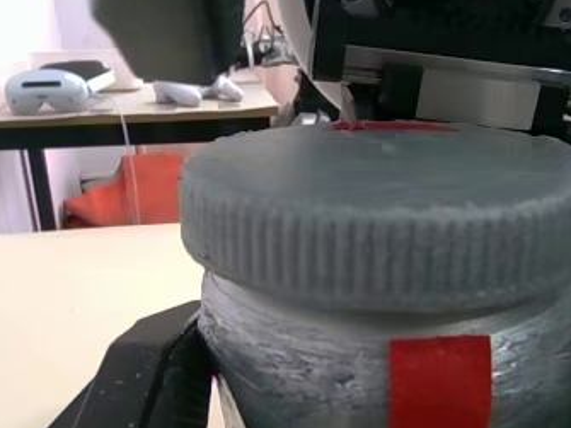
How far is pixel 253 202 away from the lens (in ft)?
0.222

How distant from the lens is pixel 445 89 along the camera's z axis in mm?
112

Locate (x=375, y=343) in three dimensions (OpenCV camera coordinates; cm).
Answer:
(0.9, 1.3, 6.6)

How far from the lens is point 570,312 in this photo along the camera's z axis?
7.1 cm

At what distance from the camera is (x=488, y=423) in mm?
66

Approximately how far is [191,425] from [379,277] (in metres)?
0.037

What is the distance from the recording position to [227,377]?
8.0cm

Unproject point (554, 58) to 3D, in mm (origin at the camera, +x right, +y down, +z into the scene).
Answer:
(44, -25, 108)

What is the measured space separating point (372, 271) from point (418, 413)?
16mm

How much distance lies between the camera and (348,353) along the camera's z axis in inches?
2.63

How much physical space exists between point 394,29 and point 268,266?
0.188 ft

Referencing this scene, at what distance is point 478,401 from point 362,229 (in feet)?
0.071

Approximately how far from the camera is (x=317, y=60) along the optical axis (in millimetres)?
110

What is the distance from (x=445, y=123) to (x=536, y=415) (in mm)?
50

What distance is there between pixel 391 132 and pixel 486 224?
37 millimetres

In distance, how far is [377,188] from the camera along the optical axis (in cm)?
6.8

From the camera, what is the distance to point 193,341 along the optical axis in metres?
0.087

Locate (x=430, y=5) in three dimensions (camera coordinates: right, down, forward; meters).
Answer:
(0.023, -0.033, 0.110)
